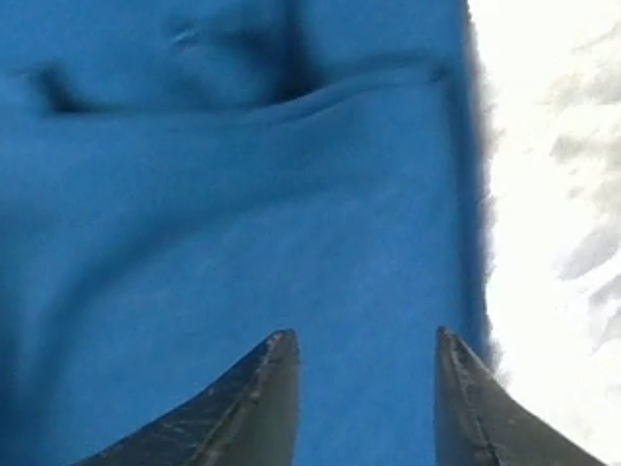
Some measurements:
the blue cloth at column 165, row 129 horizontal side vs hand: Left
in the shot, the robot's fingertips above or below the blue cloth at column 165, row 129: Below
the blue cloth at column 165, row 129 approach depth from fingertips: 3.6 in
